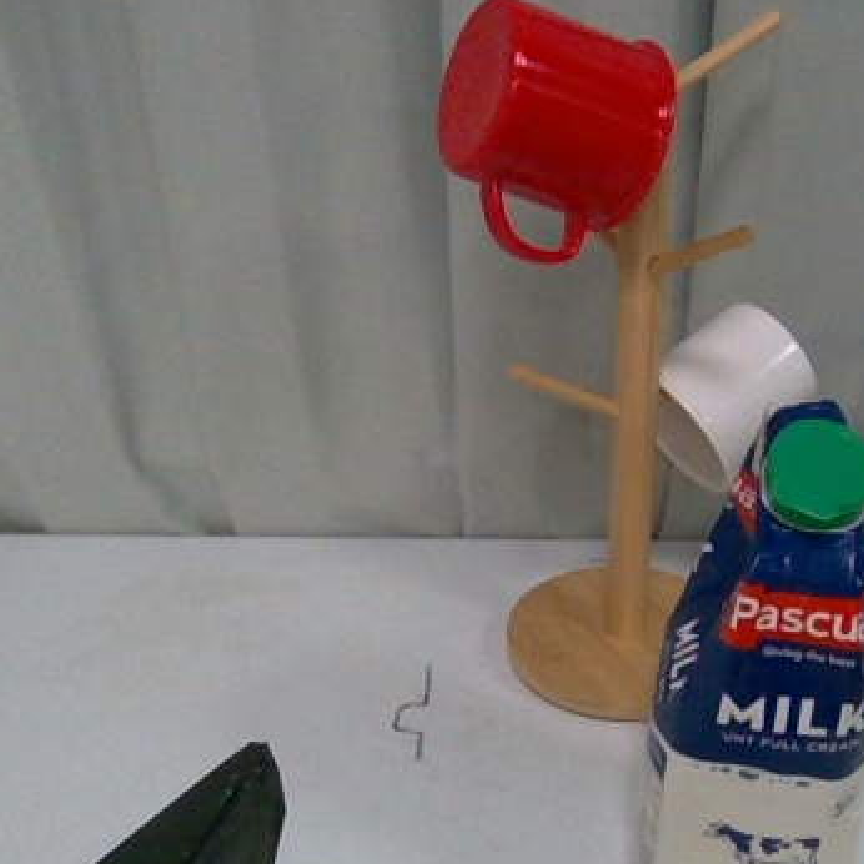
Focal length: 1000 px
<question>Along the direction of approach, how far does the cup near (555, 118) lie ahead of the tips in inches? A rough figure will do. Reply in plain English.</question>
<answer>The cup near (555, 118) is 12 inches ahead.</answer>
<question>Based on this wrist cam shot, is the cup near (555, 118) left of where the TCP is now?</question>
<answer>Yes.</answer>
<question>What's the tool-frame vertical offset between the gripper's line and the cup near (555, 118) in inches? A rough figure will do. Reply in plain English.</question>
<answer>Target offset 1 inch up.</answer>
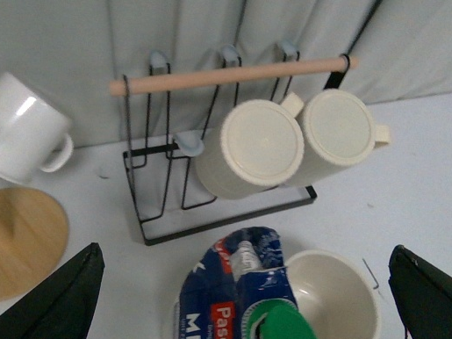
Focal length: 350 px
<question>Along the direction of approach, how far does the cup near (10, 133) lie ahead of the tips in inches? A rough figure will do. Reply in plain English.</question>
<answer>The cup near (10, 133) is 7 inches ahead.</answer>
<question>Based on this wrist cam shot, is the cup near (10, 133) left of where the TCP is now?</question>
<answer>Yes.</answer>
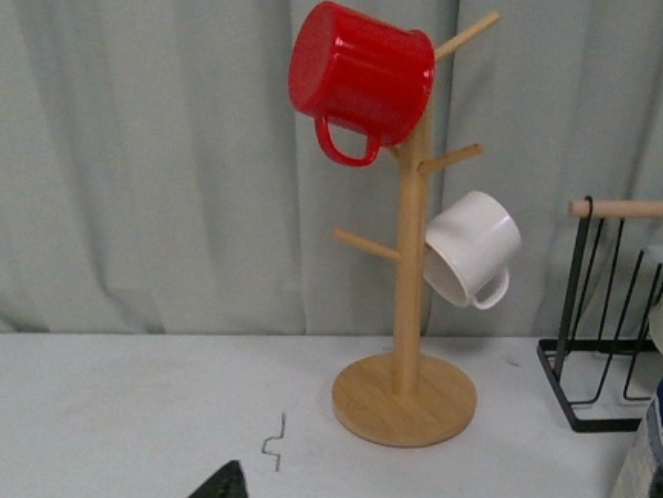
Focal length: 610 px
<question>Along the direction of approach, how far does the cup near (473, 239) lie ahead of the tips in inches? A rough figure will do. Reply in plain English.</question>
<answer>The cup near (473, 239) is 14 inches ahead.</answer>
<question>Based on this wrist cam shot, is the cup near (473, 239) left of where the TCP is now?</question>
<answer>No.</answer>
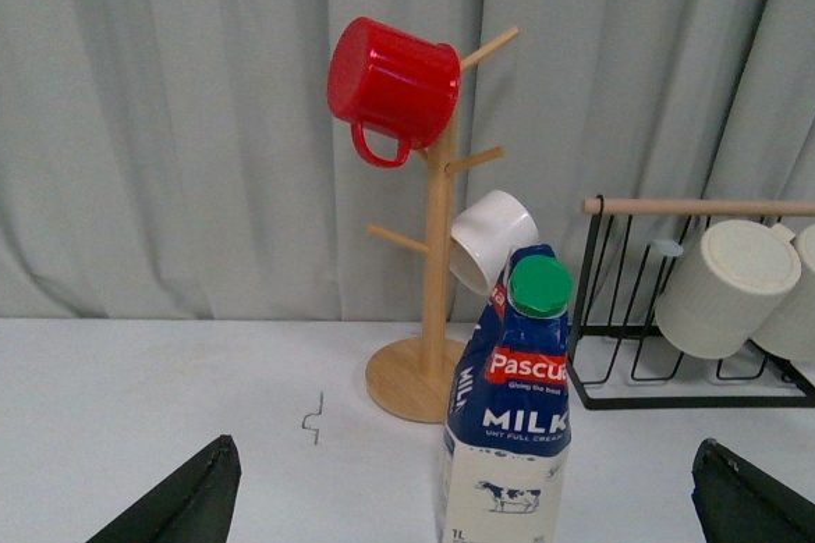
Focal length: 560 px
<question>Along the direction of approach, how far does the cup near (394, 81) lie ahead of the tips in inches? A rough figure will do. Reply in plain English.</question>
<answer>The cup near (394, 81) is 12 inches ahead.</answer>
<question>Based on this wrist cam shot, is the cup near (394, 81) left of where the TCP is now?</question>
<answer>Yes.</answer>
